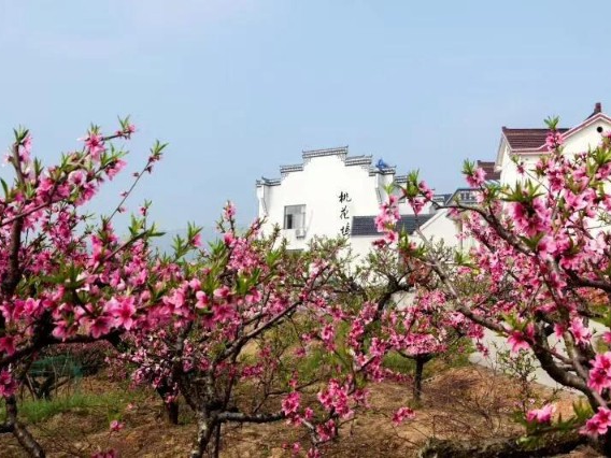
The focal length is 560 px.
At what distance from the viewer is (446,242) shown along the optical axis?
31.0 m

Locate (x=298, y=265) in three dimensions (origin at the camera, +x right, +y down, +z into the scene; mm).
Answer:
(-124, 649, 10121)

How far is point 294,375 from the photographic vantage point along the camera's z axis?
711 centimetres

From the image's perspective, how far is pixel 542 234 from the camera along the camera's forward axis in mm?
3167

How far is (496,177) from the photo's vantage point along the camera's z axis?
33898mm

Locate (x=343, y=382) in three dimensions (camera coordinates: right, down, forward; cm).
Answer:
(39, 157, 575)

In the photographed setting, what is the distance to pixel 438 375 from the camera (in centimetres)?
1257

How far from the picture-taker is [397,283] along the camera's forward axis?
33.9 feet

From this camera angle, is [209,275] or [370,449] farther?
[370,449]

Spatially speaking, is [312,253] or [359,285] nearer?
[312,253]

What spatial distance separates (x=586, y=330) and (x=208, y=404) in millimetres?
3090

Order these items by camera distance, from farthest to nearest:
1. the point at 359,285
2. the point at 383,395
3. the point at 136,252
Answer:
1. the point at 359,285
2. the point at 383,395
3. the point at 136,252

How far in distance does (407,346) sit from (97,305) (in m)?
6.37

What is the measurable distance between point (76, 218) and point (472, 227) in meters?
6.05

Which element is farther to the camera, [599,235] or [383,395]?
[383,395]

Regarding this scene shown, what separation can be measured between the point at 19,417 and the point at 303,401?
16.7 feet

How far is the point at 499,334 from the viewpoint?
3.27 meters

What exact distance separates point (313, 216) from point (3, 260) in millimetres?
31523

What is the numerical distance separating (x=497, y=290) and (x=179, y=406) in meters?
6.12

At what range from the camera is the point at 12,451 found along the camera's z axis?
28.5 feet

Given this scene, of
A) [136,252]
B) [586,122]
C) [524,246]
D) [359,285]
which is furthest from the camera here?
[586,122]

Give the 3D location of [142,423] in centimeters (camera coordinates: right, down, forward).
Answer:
(-282, 337, 980)

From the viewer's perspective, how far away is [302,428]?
873 cm
